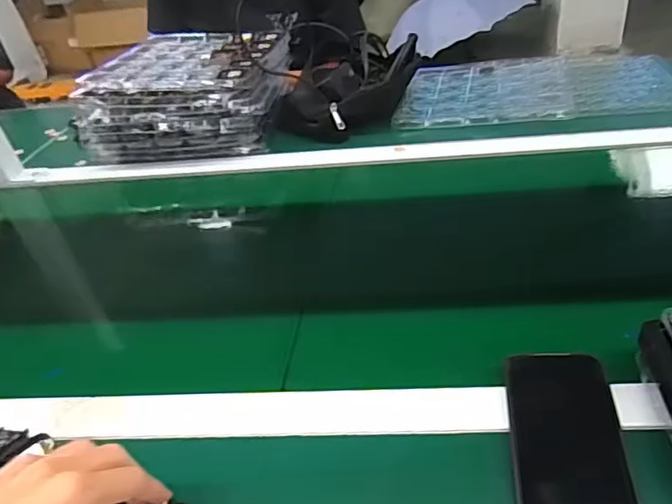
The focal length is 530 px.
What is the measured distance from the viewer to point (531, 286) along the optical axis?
2.551 ft

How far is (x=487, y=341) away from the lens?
2.666ft

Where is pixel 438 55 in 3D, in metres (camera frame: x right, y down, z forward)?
(0.539, -1.016, 2.686)

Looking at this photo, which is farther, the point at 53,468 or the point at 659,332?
the point at 659,332

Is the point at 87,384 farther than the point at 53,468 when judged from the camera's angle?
Yes

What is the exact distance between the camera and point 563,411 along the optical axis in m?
0.36

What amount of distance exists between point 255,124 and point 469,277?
1.362 ft

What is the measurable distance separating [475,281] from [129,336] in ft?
2.22

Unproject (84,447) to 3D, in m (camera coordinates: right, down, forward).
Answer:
(-0.156, 0.123, 0.355)

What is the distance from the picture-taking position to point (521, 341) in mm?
775

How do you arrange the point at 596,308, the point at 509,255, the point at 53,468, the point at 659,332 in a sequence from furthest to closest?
the point at 509,255 > the point at 596,308 > the point at 659,332 > the point at 53,468

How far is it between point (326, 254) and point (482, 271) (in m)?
0.27

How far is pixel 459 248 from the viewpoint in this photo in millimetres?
865

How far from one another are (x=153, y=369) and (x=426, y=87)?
29.76 inches

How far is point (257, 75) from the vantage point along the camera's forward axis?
0.81m

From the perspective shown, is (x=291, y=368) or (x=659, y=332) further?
(x=291, y=368)

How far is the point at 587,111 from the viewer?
2.614 feet

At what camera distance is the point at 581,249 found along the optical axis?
72.3 cm

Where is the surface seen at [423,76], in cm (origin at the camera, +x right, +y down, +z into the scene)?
(17.2, -33.6, 100.1)

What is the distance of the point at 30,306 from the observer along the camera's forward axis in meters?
1.76

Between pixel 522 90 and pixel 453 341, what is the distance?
0.44m

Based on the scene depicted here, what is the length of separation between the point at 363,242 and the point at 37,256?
0.58 metres

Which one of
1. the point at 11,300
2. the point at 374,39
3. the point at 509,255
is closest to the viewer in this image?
the point at 509,255
